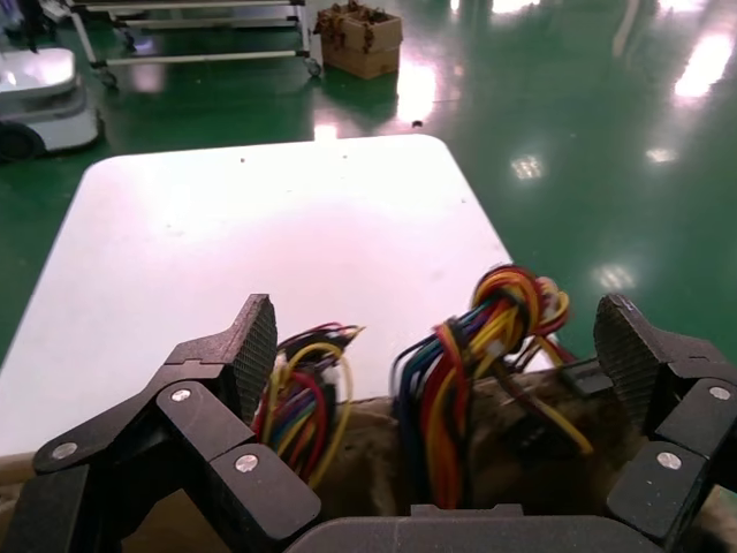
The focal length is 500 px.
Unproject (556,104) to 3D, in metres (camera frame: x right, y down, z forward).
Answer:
(0.942, -0.860, 2.454)

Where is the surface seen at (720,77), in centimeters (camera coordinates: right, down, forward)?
(196.7, -111.2, 267.3)

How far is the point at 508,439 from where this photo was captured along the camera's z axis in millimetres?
203

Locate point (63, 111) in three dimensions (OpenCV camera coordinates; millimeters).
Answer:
(-1176, -640, 2016)

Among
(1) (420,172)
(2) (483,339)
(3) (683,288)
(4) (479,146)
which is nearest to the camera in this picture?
(2) (483,339)

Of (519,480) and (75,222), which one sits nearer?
(519,480)

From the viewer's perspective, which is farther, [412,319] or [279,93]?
[279,93]

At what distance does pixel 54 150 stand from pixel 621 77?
2780 mm

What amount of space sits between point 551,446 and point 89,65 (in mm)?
3095

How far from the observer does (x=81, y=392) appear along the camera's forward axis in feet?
1.687

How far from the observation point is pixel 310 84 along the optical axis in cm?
263.6

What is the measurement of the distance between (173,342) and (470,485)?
44.3cm

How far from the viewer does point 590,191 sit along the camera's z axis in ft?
6.324

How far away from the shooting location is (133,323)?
1.903ft

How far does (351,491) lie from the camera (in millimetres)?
187

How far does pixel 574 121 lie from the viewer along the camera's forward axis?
91.53 inches

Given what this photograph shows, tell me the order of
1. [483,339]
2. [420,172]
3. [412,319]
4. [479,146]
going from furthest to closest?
1. [479,146]
2. [420,172]
3. [412,319]
4. [483,339]

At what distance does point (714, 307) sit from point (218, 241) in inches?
59.74

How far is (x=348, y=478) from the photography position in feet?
0.608

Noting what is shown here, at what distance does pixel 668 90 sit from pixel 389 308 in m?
2.722

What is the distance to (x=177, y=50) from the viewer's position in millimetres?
2974

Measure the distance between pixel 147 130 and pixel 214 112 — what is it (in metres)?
0.314
